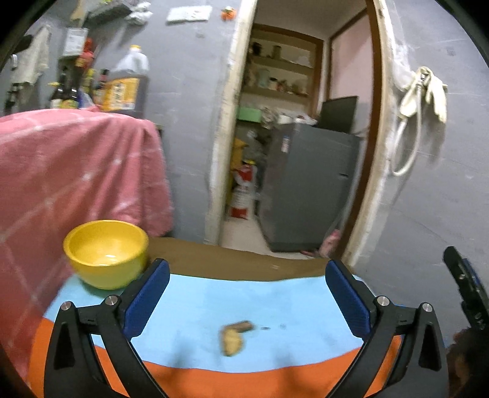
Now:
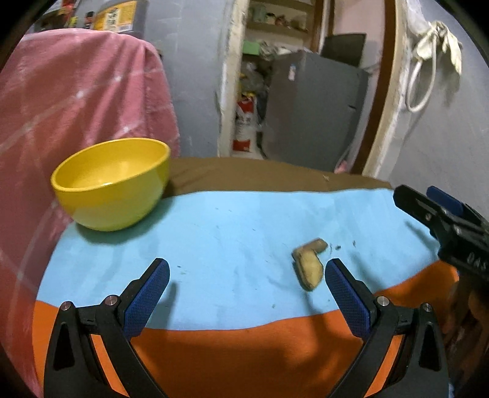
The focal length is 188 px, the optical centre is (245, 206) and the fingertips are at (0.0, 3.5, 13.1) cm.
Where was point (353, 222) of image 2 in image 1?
[288, 307]
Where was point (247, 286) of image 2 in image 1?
[181, 343]
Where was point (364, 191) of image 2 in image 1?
[308, 280]
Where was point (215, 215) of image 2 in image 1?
[173, 293]
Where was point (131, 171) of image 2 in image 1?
[120, 251]
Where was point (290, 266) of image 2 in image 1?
[216, 337]
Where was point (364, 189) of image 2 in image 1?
[309, 277]
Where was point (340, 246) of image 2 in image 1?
[267, 327]
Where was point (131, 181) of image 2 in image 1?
[118, 266]
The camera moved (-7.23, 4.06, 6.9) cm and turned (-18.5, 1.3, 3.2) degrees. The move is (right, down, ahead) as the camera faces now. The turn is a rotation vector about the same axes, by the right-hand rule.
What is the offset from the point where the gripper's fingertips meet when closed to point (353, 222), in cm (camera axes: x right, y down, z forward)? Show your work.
In image 1: (288, 307)
Lens distortion: too large to triangulate
Depth by eye ≈ 20.6 cm
Right of the camera ≈ 13.4 cm
Down from the camera ≈ 2.0 cm
From the fingertips = (right, down, depth) - fingertips = (13.4, 2.0, 20.6) - (0.0, 3.5, 13.1) = (13.4, -1.5, 7.5) cm
Between the fingers? no
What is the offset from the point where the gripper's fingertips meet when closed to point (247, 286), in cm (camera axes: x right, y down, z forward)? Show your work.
In image 1: (181, 343)
Lens distortion: too large to triangulate
Depth by eye ≈ 13.6 cm
Right of the camera ≈ 0.1 cm
Down from the camera ≈ 6.2 cm
From the fingertips = (right, down, depth) - fingertips = (0.1, 6.2, 13.6) - (0.0, 3.5, 13.1) = (0.1, 2.7, 0.5) cm
Between the fingers? no
